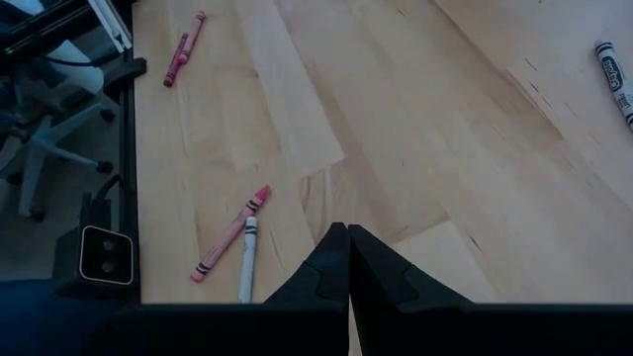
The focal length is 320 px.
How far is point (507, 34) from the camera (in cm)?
26.6
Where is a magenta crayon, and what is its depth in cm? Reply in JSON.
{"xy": [196, 26], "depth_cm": 39.9}
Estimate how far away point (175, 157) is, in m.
0.315
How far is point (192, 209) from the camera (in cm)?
28.1
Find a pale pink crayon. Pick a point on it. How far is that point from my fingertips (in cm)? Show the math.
Where the fingertips would meet: at (349, 235), depth: about 10.9 cm
Pale pink crayon: at (208, 262), depth: about 24.9 cm
Ahead = object depth - fingertip depth = 24.9 - 10.9 = 14.0 cm
Right of the fingertips: about -9.6 cm
Down from the fingertips: about 4.5 cm
Distance = sqrt(ahead^2 + right^2 + down^2) = sqrt(14.0^2 + (-9.6)^2 + 4.5^2) = 17.6 cm
